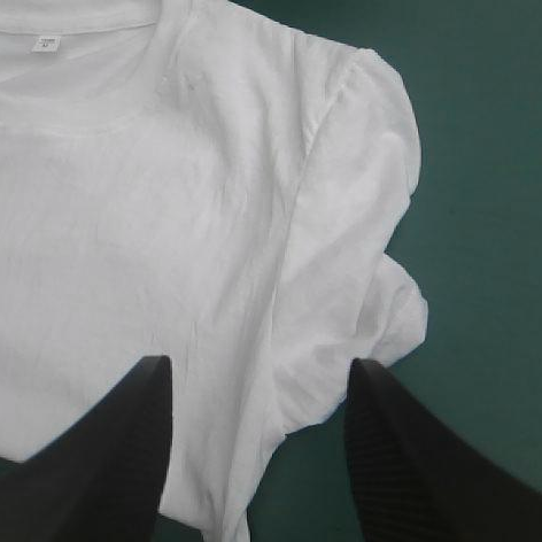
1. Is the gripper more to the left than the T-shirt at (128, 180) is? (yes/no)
no
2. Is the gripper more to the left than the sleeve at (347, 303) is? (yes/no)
yes
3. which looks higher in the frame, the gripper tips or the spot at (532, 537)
the gripper tips
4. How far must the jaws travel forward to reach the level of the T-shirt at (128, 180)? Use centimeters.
about 23.0 cm
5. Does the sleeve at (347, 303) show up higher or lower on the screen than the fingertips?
higher
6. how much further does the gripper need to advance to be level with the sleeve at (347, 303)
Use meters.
about 0.168 m
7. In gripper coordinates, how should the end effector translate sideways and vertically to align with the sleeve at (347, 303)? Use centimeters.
right 4.8 cm; down 6.0 cm
